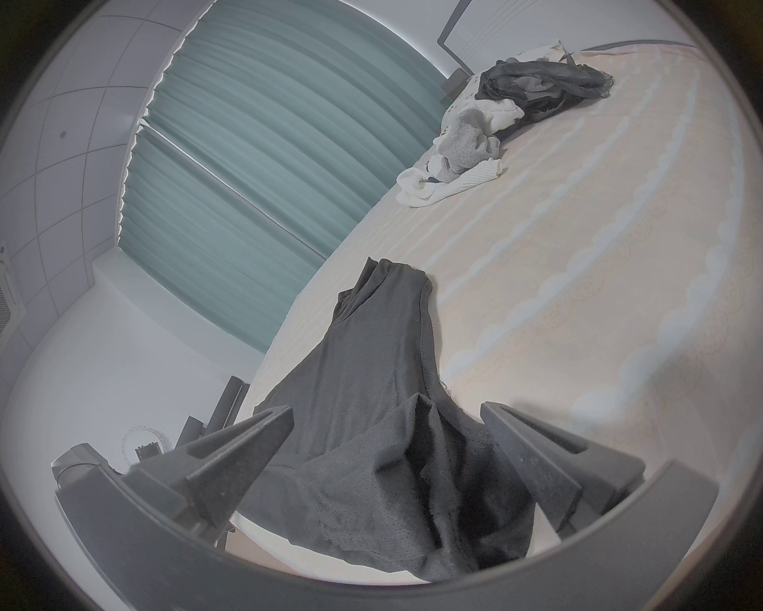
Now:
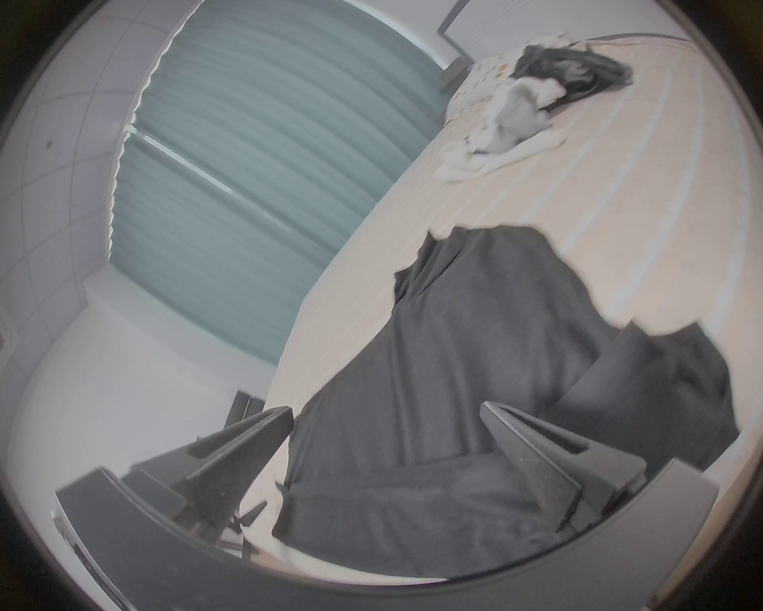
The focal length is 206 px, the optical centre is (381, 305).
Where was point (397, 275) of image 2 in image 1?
[341, 295]
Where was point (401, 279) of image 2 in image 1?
[342, 299]
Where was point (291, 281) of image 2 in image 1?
[288, 278]
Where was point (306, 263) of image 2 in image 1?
[303, 263]
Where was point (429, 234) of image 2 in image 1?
[370, 261]
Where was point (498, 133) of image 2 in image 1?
[445, 162]
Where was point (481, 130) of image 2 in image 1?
[435, 157]
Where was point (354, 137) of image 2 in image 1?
[353, 144]
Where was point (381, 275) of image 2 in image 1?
[341, 289]
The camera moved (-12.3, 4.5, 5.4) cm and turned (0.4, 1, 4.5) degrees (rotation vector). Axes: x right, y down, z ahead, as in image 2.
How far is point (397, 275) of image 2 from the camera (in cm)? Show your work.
In image 1: (341, 295)
Lens distortion: small
Without the rotation = (341, 295) rotated by (-0.4, -1, -4.5) degrees = (337, 300)
Parallax in x = 337 - 397 = -60 px
Pixels from centre = 337 - 381 = -44 px
Depth = (focal length · move right - pixels from centre · move ahead) / parallax = (206 · (-12.3) - (-44) · 5.4) / (-60) = (-2533.8 - (-237.6)) / (-60) = -2296.2 / (-60) = 38.3 cm
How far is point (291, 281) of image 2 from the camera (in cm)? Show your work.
In image 1: (288, 278)
Lens distortion: small
Without the rotation = (288, 278) rotated by (-0.4, -1, -4.5) degrees = (282, 287)
Parallax in x = 282 - 291 = -9 px, too small to triangulate
Estimated depth ≈ 183.4 cm
